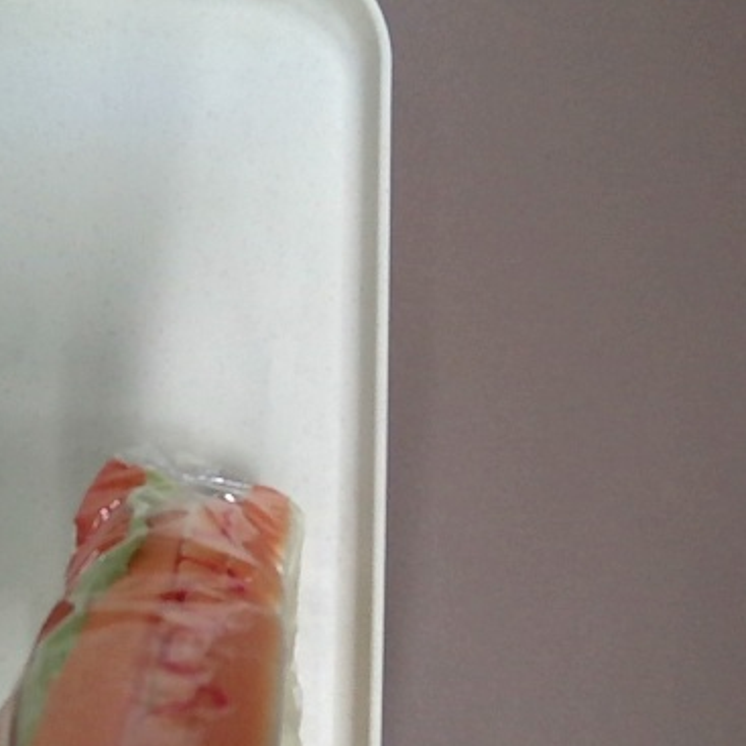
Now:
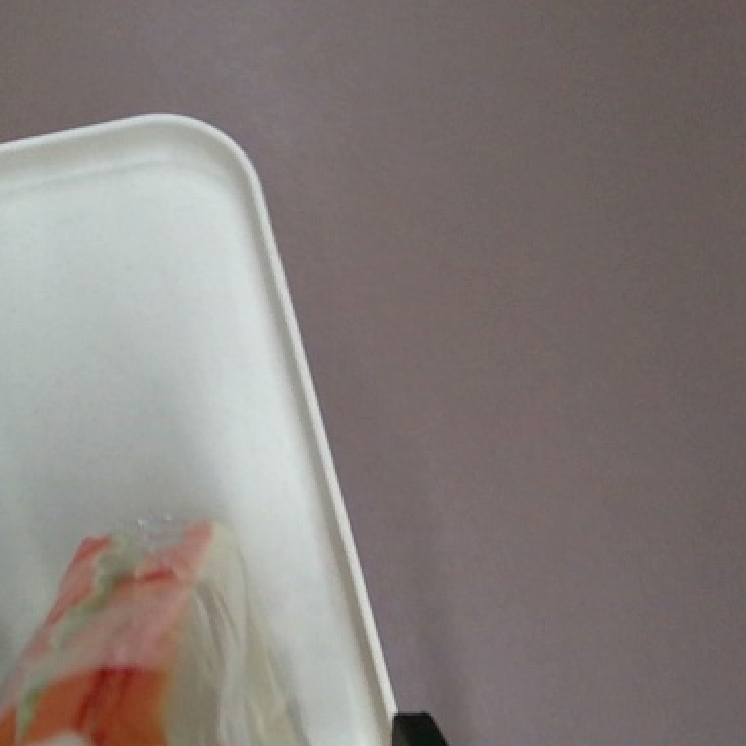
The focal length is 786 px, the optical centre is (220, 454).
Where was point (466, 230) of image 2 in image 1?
[588, 190]
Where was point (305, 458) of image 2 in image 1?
[351, 394]
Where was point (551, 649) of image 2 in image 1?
[543, 662]
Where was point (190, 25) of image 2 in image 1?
out of view
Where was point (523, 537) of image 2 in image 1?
[549, 540]
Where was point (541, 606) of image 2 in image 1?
[546, 616]
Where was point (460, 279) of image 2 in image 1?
[566, 243]
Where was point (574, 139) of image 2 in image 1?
[728, 122]
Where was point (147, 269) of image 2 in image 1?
[231, 122]
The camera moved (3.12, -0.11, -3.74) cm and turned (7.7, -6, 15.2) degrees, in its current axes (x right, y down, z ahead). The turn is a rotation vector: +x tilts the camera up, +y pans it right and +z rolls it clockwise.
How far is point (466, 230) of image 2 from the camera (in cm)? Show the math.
In image 1: (588, 190)
Lens distortion: small
Without the rotation = (588, 190) rotated by (-7.7, 6, -15.2) degrees = (603, 195)
Disparity in x = 603 - 466 = 137 px
Pixels from centre = 603 - 220 = 383 px
Depth = (focal length × move right - pixels from centre × move ahead) / disparity = (786 × 3.12 - 383 × (-3.74)) / 137 = (2452.32 - (-1432.42)) / 137 = 3884.74 / 137 = 28.4 cm
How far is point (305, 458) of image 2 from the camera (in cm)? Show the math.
In image 1: (351, 394)
Lens distortion: small
Without the rotation = (351, 394) rotated by (-7.7, 6, -15.2) degrees = (429, 455)
Disparity in x = 429 - 305 = 124 px
Pixels from centre = 429 - 220 = 209 px
Depth = (focal length × move right - pixels from centre × move ahead) / disparity = (786 × 3.12 - 209 × (-3.74)) / 124 = (2452.32 - (-781.66)) / 124 = 3233.98 / 124 = 26.1 cm
